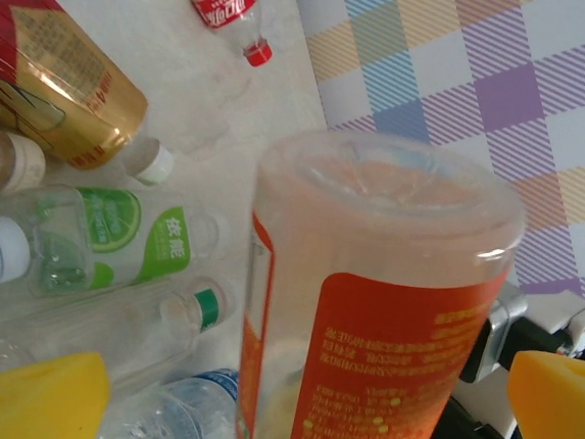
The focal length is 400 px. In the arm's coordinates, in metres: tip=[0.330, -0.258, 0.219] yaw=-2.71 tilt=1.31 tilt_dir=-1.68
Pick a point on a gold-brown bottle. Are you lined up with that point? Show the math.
Gold-brown bottle: at (76, 93)
Where the gripper would land if lowered straight down: left of the picture
Error right in the picture: about -0.012 m, ignoring height (the point only appears right of the landing spot because of the viewpoint)
Error up in the picture: about 0.149 m
Picture right, in the arm's axes = (cos(yaw), sin(yaw)) = (cos(-2.71), sin(-2.71)) = (-0.908, -0.418)
Picture up, in the arm's axes = (-sin(yaw), cos(yaw)) = (0.418, -0.908)
Move = error right * picture right + error up * picture up = -0.012 * (-0.908, -0.418) + 0.149 * (0.418, -0.908) = (0.073, -0.130) m
Goal = tip + move = (0.330, -0.258) + (0.073, -0.130) = (0.403, -0.388) m
Distance to move = sqrt(0.073^2 + (-0.130)^2) = 0.149 m
Lined up (within 0.02 m)? 0.149 >= 0.02, so no
